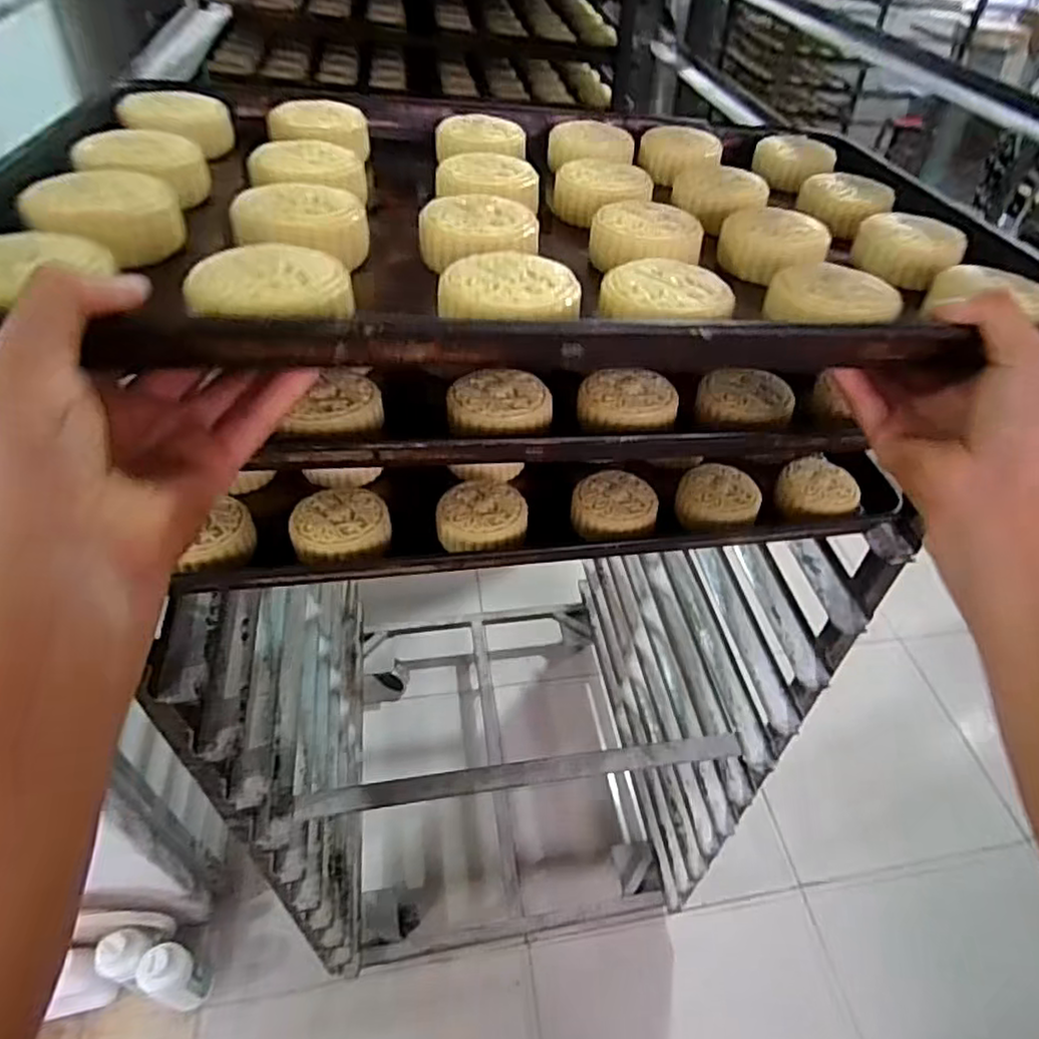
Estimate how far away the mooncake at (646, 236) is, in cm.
40.4
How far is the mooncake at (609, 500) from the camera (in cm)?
52.3
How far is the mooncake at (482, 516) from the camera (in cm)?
49.8
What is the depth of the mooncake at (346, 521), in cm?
47.4
